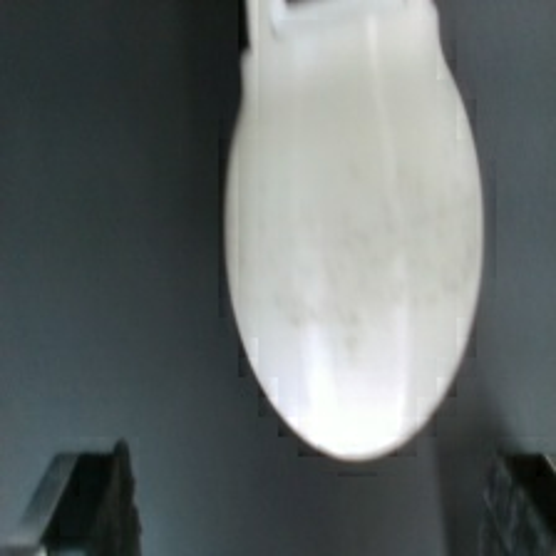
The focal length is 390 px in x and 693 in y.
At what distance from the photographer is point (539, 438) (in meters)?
0.149

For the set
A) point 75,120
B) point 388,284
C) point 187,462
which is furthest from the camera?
point 187,462

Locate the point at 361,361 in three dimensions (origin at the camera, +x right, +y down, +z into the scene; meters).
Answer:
(0.015, 0.009, 0.073)

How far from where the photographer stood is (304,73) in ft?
0.244

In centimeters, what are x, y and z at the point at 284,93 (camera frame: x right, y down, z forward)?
(0.0, -2.0, 7.6)

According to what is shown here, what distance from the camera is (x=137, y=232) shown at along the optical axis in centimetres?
12.4

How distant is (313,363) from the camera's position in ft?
0.248

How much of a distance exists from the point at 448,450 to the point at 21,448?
6.00 inches

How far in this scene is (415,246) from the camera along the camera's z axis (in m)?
0.070

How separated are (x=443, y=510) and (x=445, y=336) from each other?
0.093m

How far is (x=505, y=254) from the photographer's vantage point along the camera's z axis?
13.4cm

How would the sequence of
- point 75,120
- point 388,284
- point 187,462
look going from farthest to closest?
point 187,462 > point 75,120 > point 388,284

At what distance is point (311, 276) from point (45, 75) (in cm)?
9.1

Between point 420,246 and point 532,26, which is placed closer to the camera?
point 420,246

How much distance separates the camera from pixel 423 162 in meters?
0.071

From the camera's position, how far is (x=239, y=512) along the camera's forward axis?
14.6 centimetres

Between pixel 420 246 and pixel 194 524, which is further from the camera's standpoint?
pixel 194 524

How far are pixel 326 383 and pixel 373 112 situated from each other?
0.098 feet

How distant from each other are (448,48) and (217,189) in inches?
2.95

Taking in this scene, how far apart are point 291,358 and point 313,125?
0.026 m

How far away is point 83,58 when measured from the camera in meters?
0.113

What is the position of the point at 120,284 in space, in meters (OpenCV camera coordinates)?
(-0.052, 0.002, 0.127)

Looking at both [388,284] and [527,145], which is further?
[527,145]
